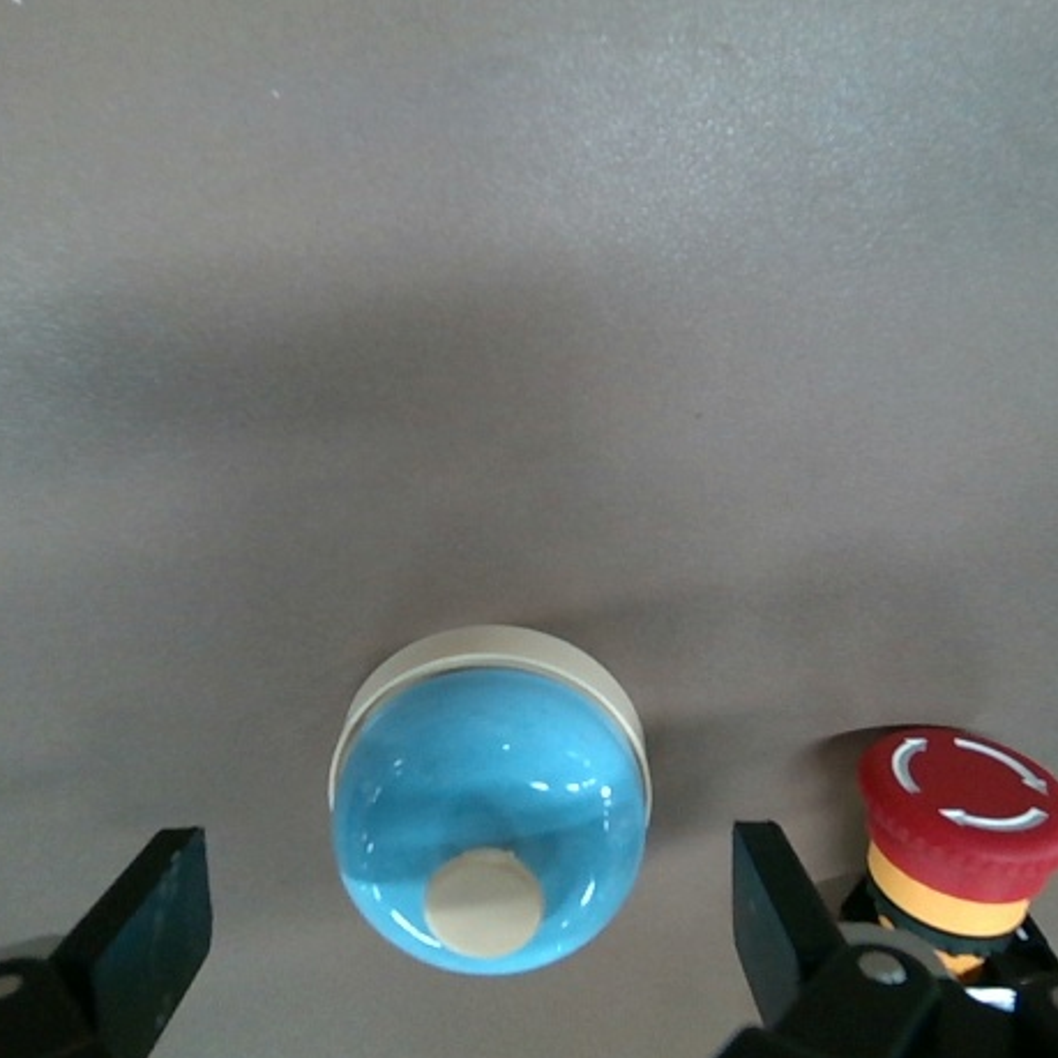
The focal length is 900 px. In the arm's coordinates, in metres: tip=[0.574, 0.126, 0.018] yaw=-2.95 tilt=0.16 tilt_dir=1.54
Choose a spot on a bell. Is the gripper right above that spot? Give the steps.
Bell: at (489, 794)
Going straight down, the gripper lands at: (469, 840)
Error right in the picture ≈ 0.005 m
Error up in the picture ≈ 0.016 m
Picture right, in the arm's axes = (cos(yaw), sin(yaw)) = (cos(-2.95), sin(-2.95)) = (-0.982, -0.190)
Picture up, in the arm's axes = (-sin(yaw), cos(yaw)) = (0.190, -0.982)
Move = error right × picture right + error up × picture up = 0.005 × (-0.982, -0.190) + 0.016 × (0.190, -0.982) = (-0.002, -0.017) m
Goal = tip + move = (0.574, 0.126) + (-0.002, -0.017) = (0.572, 0.109) m
Length of the move = √((-0.002)² + (-0.017)²) = 0.017 m
Lined up (within 0.02 m)? 0.017 < 0.02, so yes
